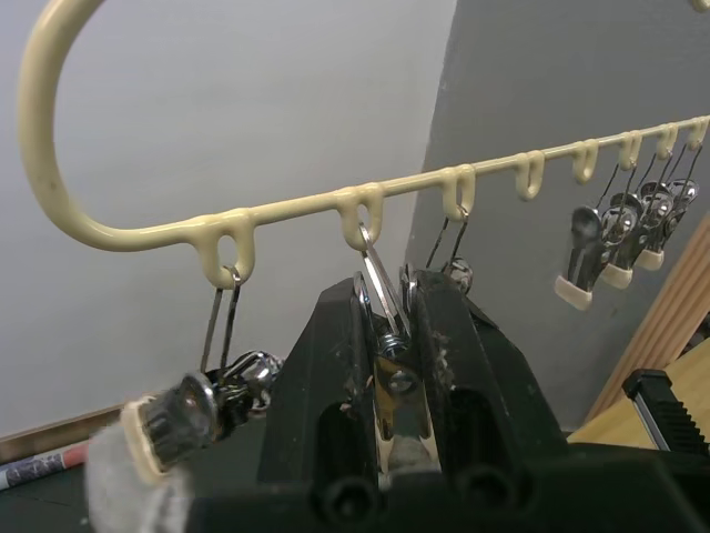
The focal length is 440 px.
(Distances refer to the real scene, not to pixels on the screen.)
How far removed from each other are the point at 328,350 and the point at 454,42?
954mm

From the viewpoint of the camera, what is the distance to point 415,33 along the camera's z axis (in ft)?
2.772

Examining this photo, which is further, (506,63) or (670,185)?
(506,63)

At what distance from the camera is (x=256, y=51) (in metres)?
0.712

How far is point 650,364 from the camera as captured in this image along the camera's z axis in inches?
21.73

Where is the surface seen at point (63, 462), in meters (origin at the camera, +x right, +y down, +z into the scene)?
(-0.585, 0.383, 0.846)

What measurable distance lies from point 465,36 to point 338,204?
905 millimetres

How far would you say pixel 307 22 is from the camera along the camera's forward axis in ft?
2.405

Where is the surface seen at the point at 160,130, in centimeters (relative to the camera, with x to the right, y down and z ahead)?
(-32.1, -22.1, 69.3)

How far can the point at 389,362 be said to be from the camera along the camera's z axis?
9.3 cm

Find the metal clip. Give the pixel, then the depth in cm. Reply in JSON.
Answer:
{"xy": [382, 332], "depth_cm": 9.5}

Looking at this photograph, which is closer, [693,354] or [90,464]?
[90,464]

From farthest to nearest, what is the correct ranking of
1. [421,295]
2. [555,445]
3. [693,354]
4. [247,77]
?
[247,77], [693,354], [421,295], [555,445]

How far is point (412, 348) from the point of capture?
0.301ft

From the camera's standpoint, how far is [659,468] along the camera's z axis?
49 millimetres

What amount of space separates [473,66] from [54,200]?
92.4cm

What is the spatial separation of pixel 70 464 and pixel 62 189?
101.5cm

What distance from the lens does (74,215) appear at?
8.4cm
